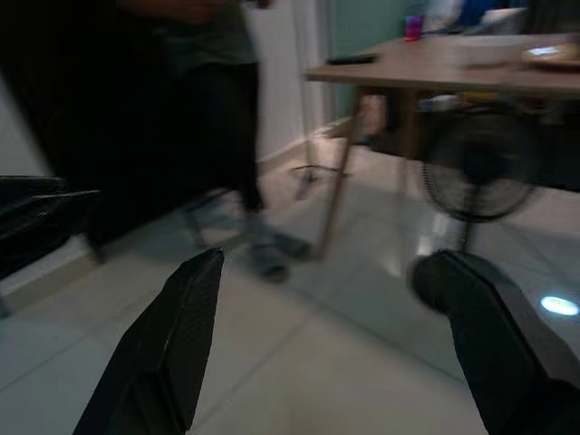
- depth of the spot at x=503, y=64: 85.0 centimetres
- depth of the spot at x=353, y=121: 105.0 centimetres
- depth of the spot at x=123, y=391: 6.2 centimetres
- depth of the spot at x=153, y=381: 6.8 centimetres
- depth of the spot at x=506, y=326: 7.7 centimetres
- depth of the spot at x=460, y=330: 9.6 centimetres
